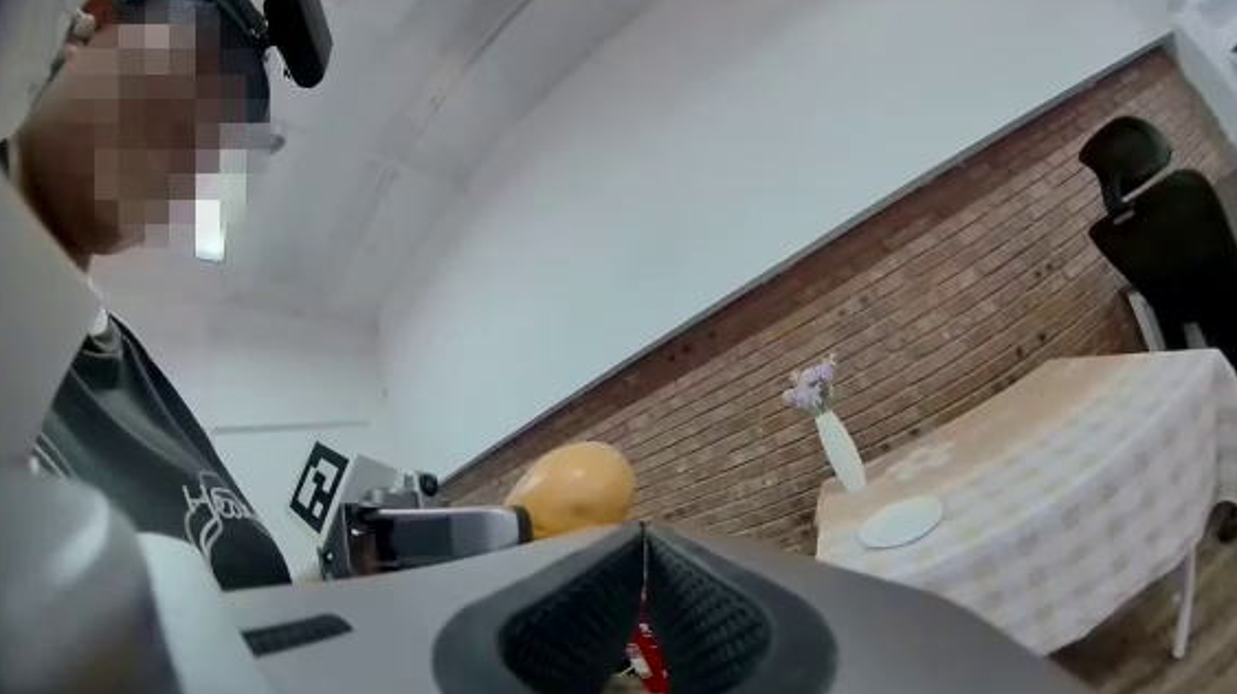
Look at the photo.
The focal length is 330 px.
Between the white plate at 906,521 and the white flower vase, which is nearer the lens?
The white plate.
